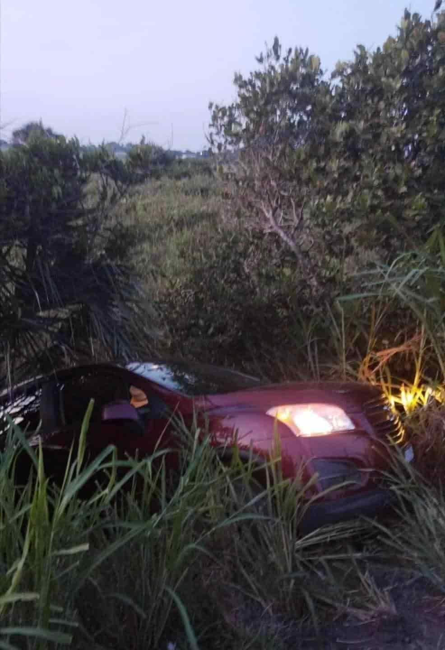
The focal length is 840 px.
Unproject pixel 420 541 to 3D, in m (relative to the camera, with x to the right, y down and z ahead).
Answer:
(1.06, 1.16, 4.49)

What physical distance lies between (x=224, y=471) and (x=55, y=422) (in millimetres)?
2903

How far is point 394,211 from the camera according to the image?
834 centimetres

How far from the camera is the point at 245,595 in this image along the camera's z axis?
3959 millimetres

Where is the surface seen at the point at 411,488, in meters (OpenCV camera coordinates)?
(1.14, 0.98, 5.04)

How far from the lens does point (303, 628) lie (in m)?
3.92

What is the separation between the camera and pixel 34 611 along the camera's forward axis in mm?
2881

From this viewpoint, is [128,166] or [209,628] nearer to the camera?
[209,628]

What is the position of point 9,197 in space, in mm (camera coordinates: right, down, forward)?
(-1625, -968, 6410)

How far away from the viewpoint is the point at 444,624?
13.4 feet

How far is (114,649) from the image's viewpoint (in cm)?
334

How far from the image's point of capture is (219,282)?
8930mm

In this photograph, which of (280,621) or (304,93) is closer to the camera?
(280,621)

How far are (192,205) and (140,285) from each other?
1025 cm

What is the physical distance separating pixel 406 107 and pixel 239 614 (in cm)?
616

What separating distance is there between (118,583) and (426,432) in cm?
302

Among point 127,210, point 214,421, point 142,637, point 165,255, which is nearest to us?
point 142,637

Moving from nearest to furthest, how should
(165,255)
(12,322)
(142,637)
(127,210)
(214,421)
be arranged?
1. (142,637)
2. (214,421)
3. (12,322)
4. (127,210)
5. (165,255)

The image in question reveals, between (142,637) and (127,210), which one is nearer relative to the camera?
(142,637)

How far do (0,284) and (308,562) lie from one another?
334cm

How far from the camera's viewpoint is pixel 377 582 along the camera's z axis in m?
4.45

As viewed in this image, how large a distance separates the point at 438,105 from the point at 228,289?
280cm

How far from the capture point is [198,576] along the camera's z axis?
149 inches
